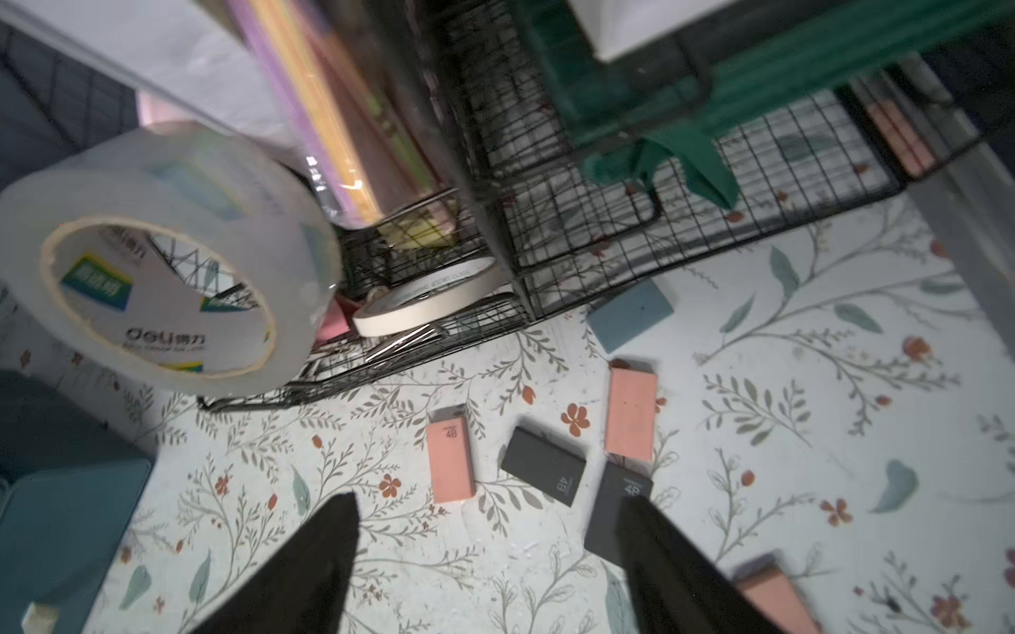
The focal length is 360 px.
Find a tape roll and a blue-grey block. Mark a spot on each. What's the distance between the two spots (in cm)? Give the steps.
Tape roll: pixel (177, 181), depth ≈ 13.1 cm
Blue-grey block: pixel (639, 307), depth ≈ 21.1 cm
Gap in the image plane ≈ 20.8 cm
Depth gap = 21.1 − 13.1 = 8.0 cm
Distance = √(gap in the image plane² + depth gap²) = √(20.8² + 8.0²) = 22.3 cm
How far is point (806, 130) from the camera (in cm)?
21.4
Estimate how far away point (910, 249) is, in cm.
18.9
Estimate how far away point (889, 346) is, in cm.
18.3
